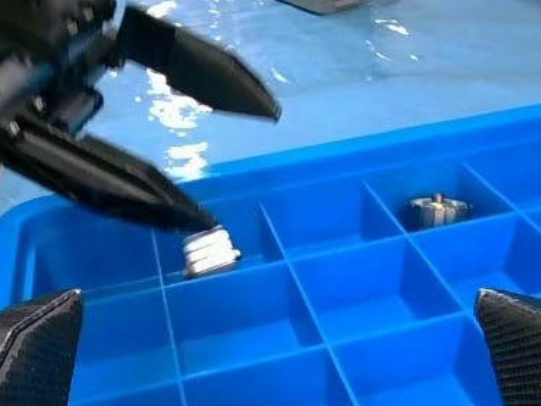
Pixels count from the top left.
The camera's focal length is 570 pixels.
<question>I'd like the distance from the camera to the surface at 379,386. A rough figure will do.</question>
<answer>~22cm</answer>
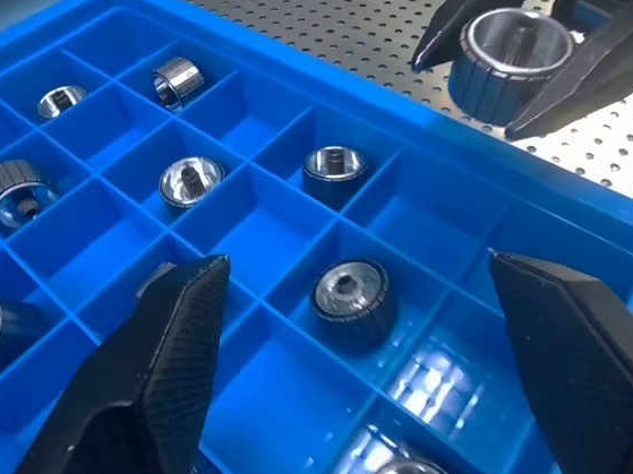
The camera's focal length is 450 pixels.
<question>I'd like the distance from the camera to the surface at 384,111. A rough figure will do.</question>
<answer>~21cm</answer>
